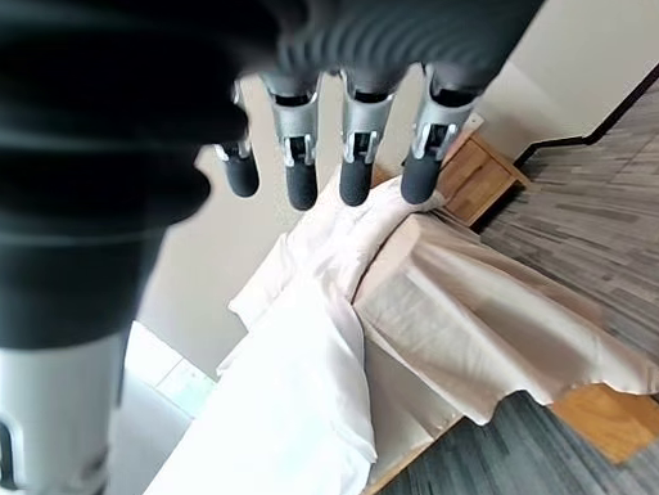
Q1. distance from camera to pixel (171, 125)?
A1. Its depth is about 60 millimetres.

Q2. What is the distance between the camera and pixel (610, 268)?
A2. 1150 millimetres or so.

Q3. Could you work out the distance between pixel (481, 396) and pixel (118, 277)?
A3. Just about 759 millimetres.

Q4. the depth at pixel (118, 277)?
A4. Close to 64 millimetres.

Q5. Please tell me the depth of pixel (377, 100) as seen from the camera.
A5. It's about 138 millimetres away.

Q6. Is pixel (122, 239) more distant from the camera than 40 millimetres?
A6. Yes.

